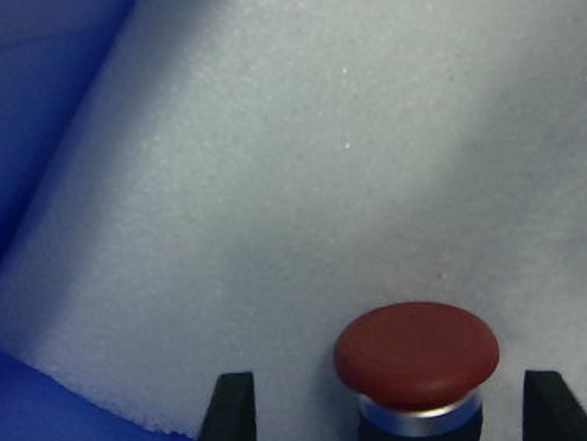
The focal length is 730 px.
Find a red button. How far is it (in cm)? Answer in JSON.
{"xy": [414, 356], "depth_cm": 16.8}
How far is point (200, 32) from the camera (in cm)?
17.3
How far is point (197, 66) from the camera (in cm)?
17.5
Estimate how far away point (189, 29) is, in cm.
17.2
